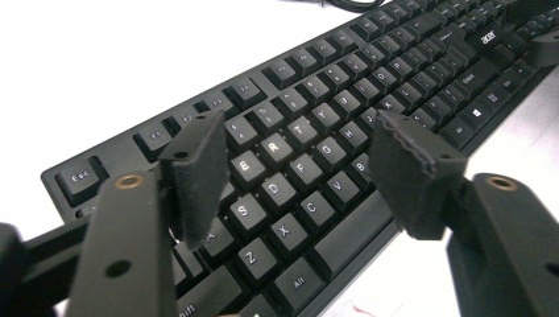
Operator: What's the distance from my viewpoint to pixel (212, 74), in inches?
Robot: The camera is 7.8 inches from pixel (212, 74).
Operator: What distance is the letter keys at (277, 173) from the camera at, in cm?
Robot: Around 14.9 centimeters.
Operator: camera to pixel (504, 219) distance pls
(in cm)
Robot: Its depth is about 6.1 centimeters.
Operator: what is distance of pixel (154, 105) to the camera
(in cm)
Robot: Approximately 17.8 centimeters.
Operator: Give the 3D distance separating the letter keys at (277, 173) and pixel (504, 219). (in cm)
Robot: Looks like 10.1 centimeters.
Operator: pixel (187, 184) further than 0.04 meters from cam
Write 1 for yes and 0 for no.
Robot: 1
